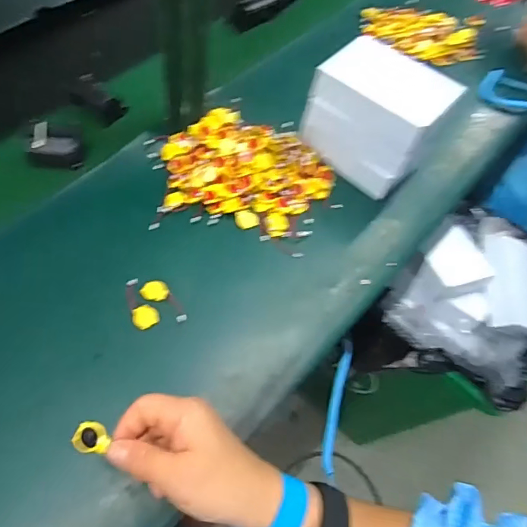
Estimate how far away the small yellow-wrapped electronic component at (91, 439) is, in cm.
33.7
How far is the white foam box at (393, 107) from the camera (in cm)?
55.3
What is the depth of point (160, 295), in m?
0.479
